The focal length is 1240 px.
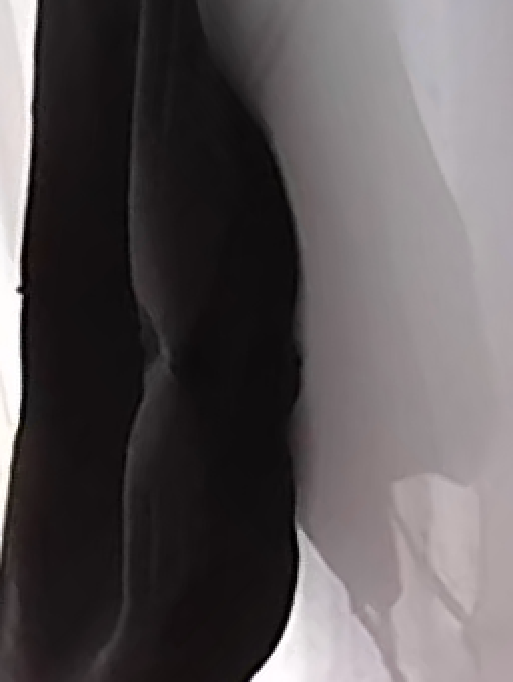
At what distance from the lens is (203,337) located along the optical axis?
0.917 feet

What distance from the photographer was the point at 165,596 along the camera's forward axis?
0.969 feet

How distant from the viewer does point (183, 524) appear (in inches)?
11.27

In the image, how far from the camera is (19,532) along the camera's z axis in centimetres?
32.6

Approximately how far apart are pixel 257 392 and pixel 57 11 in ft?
0.335

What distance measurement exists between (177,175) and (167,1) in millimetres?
37

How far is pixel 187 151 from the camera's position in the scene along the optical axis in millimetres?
271

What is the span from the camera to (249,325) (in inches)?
11.56

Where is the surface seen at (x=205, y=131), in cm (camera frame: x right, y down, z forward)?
(-1.1, -4.7, 27.4)

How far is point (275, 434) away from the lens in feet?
0.993

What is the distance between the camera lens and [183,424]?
27.8cm

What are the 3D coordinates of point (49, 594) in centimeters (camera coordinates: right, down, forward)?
(-5.3, 6.4, 32.5)

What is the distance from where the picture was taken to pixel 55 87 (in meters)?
0.299

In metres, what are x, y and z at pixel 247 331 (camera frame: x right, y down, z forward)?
(-0.002, -0.002, 0.293)
